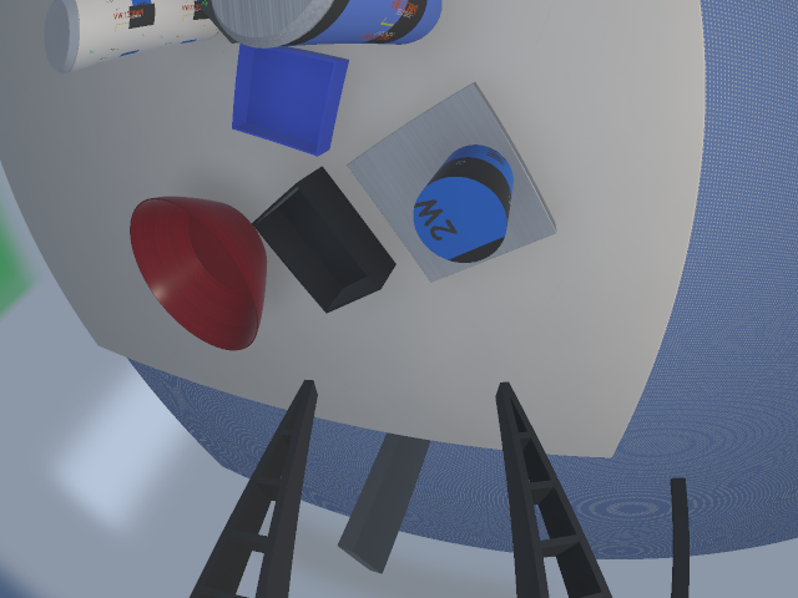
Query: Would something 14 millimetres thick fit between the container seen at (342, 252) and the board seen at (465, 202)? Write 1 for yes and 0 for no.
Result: 1
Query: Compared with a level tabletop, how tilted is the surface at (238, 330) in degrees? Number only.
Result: 64
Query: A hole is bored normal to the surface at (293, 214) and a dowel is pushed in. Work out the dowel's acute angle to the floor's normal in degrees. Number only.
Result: 2
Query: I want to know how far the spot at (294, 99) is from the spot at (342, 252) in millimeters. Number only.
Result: 132
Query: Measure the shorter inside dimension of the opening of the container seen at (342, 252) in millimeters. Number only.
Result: 60
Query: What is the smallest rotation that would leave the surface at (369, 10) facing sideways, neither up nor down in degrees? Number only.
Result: 0
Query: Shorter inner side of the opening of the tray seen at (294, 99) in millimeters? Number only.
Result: 66
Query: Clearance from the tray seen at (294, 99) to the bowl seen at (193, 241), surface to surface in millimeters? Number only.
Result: 68
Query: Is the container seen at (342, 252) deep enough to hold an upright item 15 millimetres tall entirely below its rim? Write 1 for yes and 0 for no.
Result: 1
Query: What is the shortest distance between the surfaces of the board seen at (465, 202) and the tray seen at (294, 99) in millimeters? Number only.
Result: 21
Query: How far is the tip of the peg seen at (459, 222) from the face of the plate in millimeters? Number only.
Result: 64
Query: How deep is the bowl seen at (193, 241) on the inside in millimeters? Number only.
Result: 59
